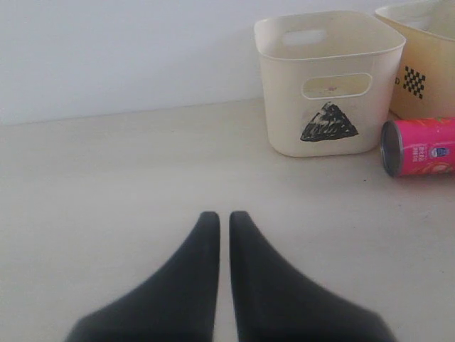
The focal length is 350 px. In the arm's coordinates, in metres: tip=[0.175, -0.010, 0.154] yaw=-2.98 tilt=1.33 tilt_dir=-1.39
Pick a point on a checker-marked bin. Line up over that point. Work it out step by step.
Checker-marked bin: pixel (427, 78)
Where the gripper would land: below the picture
Gap right in the picture ≈ 0.240 m
Gap up in the picture ≈ 0.332 m
Picture right, in the arm's axes = (cos(yaw), sin(yaw)) = (cos(-2.98), sin(-2.98)) = (-0.987, -0.161)
Picture up, in the arm's axes = (-sin(yaw), cos(yaw)) = (0.161, -0.987)
Move = gap right · picture right + gap up · picture up = 0.240 · (-0.987, -0.161) + 0.332 · (0.161, -0.987) = (-0.183, -0.366) m
Goal = tip + move = (0.175, -0.010) + (-0.183, -0.366) = (-0.008, -0.376) m
Distance to move = √((-0.183)² + (-0.366)²) = 0.409 m
Lined up to begin with (within 0.02 m)? 0.409 ≥ 0.02, so no
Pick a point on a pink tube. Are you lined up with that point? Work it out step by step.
Pink tube: pixel (419, 148)
Where the gripper would land: below the picture
Gap right in the picture ≈ 0.189 m
Gap up in the picture ≈ 0.223 m
Picture right, in the arm's axes = (cos(yaw), sin(yaw)) = (cos(-2.98), sin(-2.98)) = (-0.987, -0.161)
Picture up, in the arm's axes = (-sin(yaw), cos(yaw)) = (0.161, -0.987)
Move = gap right · picture right + gap up · picture up = 0.189 · (-0.987, -0.161) + 0.223 · (0.161, -0.987) = (-0.151, -0.251) m
Goal = tip + move = (0.175, -0.010) + (-0.151, -0.251) = (0.024, -0.261) m
Distance to move = √((-0.151)² + (-0.251)²) = 0.293 m
Lined up (within 0.02 m)? 0.293 ≥ 0.02, so no
